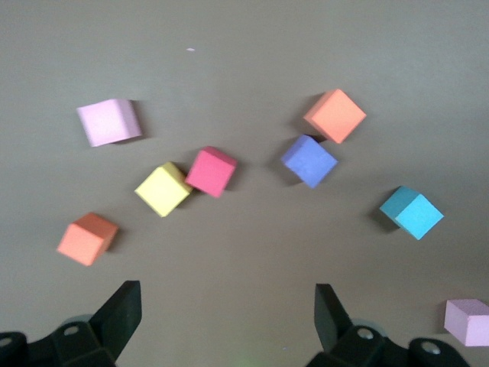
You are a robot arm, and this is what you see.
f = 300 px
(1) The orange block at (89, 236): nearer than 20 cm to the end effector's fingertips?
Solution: no
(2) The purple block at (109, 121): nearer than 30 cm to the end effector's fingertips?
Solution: no
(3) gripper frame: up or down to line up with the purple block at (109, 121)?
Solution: up
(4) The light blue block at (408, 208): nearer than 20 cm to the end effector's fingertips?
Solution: no
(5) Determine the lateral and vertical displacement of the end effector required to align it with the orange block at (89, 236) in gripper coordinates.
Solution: left 26.0 cm, down 5.3 cm
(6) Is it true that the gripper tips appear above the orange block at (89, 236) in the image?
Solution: no
